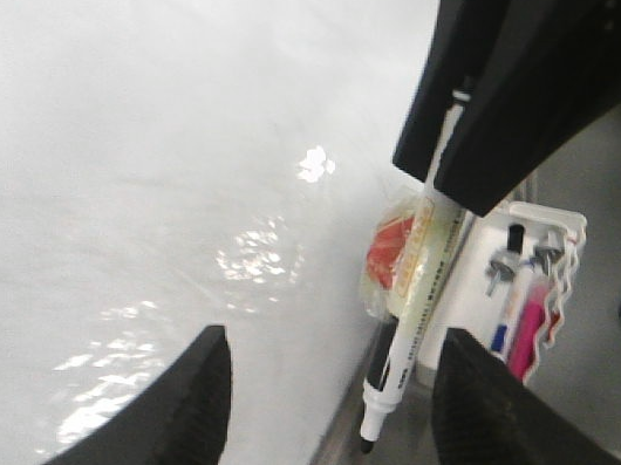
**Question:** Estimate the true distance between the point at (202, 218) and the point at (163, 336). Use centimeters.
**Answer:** Just about 5.6 cm.

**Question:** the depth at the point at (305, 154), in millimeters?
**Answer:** It's roughly 311 mm from the lens.

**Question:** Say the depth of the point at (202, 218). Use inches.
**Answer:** Its depth is about 10.4 in.

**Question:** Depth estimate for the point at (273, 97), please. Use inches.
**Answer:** Close to 12.3 in.

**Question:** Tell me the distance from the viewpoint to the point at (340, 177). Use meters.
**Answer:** 0.319 m or so.

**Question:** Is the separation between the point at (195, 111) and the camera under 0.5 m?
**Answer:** yes

